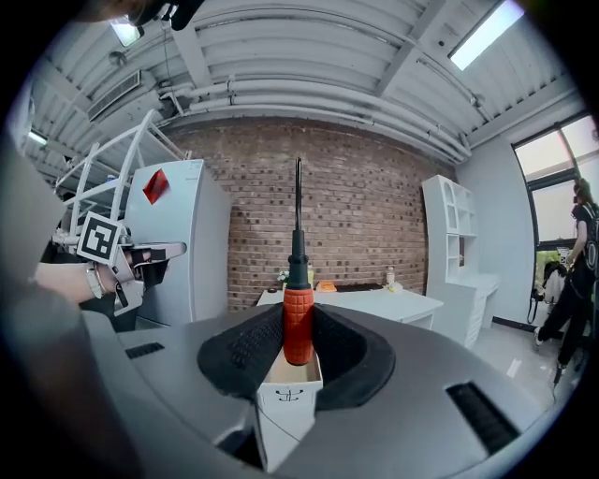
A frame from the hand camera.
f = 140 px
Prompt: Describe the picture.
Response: A fisheye view shows a gripper in a room with a brick wall, white furniture, a gloved hand with a square marker on the left and a person standing by the window on the right.

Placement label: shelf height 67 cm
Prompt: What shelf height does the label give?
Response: 67 cm

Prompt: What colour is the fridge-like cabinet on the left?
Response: It is white.

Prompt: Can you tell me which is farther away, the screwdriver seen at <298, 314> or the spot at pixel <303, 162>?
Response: the spot at pixel <303, 162>

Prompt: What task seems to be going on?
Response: A gripper is holding a screwdriver upright above a white box with a face drawn on it.

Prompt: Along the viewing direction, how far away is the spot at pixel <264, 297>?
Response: around 36.5 inches

